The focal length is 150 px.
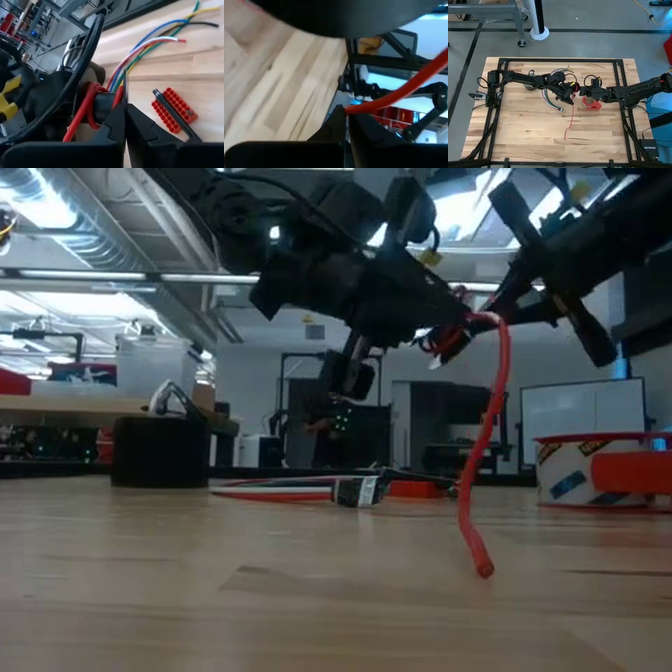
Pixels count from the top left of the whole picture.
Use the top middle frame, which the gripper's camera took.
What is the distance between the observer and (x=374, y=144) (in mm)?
56

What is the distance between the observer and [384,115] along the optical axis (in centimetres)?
366.8

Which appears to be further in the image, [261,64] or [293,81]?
[293,81]

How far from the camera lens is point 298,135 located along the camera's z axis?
0.328 m

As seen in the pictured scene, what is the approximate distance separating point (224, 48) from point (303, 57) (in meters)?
0.150

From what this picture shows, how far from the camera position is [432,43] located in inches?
99.20

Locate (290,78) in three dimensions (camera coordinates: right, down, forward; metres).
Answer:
(-0.082, -0.009, 0.265)

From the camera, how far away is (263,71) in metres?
0.206

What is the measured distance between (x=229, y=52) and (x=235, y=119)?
0.081 metres

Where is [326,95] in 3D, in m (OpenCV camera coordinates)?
(-0.027, 0.032, 0.443)

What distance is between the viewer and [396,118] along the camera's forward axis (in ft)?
11.759

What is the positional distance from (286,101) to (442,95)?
0.626 metres

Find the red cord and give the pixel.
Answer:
(365, 104)

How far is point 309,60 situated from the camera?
0.314 m

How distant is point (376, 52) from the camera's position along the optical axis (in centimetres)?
129.6

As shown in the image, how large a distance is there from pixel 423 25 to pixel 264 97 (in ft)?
9.811

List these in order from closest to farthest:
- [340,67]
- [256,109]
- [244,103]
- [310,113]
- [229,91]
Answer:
1. [229,91]
2. [244,103]
3. [256,109]
4. [310,113]
5. [340,67]

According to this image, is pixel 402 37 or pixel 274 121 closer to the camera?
pixel 274 121
